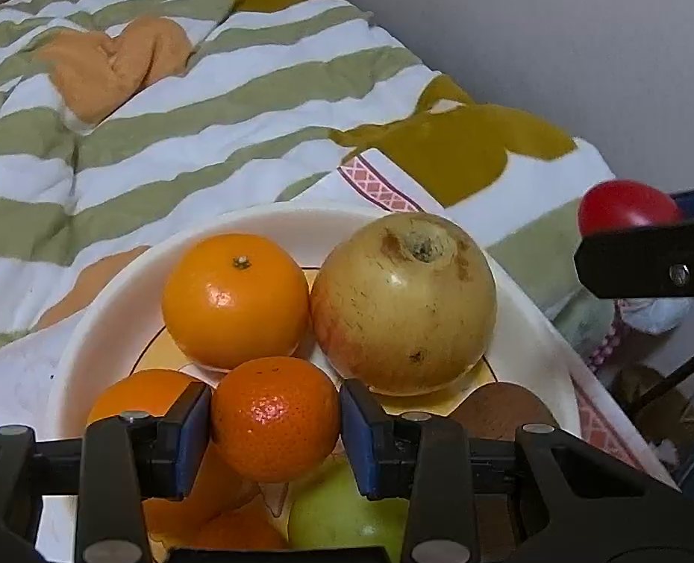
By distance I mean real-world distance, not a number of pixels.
the spot at (39, 113) / the spot at (681, 237) distance - 64.6 cm
camera depth of the spot at (681, 237) - 11.0 cm
depth offset the spot at (538, 68) relative to the spot at (418, 321) - 56.4 cm
additional distance the spot at (39, 113) beyond the spot at (203, 351) - 34.9 cm
